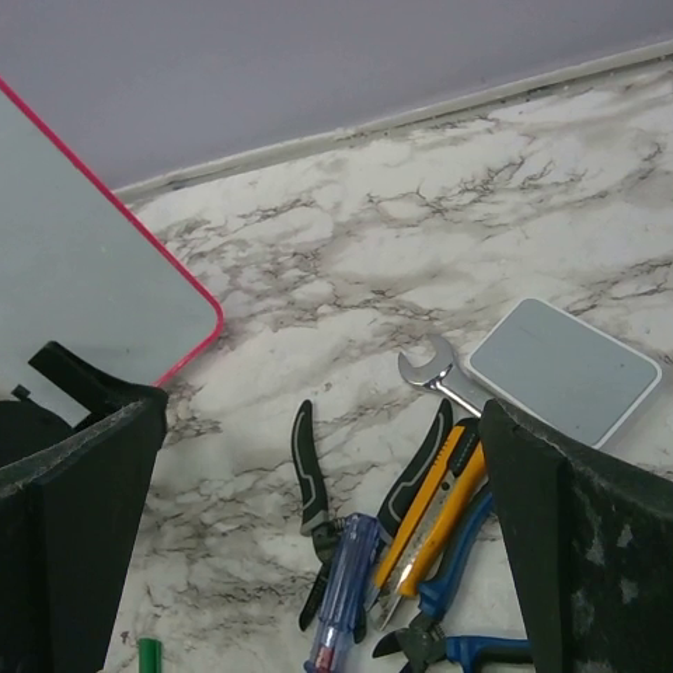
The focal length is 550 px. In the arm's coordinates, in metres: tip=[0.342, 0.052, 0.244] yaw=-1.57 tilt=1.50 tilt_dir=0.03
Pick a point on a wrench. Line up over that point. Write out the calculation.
Wrench: at (442, 377)
Where the gripper would land: (503, 581)
Gap right in the image: about -0.017 m
Gap up in the image: about 0.138 m
Image right, in the arm's axes = (cos(yaw), sin(yaw)) = (cos(-1.57), sin(-1.57)) = (0.001, -1.000)
Image up, in the arm's axes = (-sin(yaw), cos(yaw)) = (1.000, 0.001)
Move = gap right * image right + gap up * image up = -0.017 * (0.001, -1.000) + 0.138 * (1.000, 0.001) = (0.138, 0.017) m
New position = tip + move = (0.342, 0.052) + (0.138, 0.017) = (0.480, 0.069) m
Length of the move = sqrt(0.138^2 + 0.017^2) = 0.139 m
Lined up already (within 0.02 m)? 0.139 >= 0.02, so no
